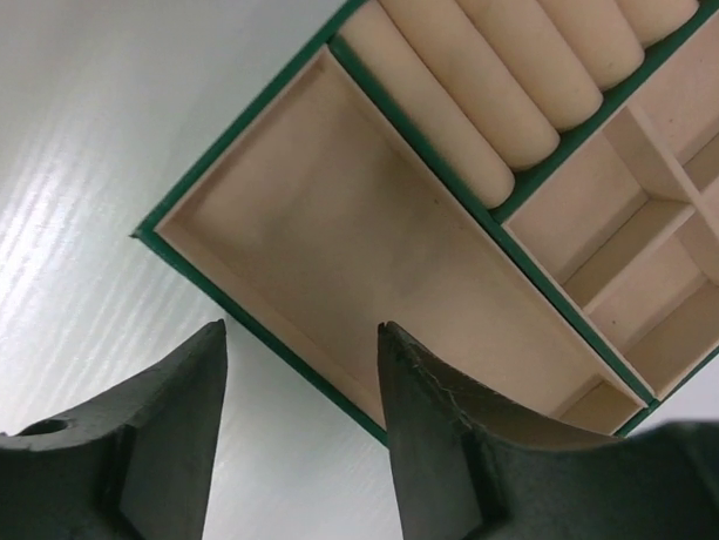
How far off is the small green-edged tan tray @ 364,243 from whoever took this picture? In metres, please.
0.156 m
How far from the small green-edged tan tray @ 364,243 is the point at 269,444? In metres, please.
0.075 m
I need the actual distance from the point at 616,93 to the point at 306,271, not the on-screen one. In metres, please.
0.098 m
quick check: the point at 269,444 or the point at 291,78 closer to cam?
The point at 291,78
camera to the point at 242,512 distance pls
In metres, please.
0.173 m
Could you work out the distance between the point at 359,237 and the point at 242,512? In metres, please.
0.105 m
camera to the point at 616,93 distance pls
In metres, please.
0.145 m
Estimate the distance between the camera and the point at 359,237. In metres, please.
0.155 m
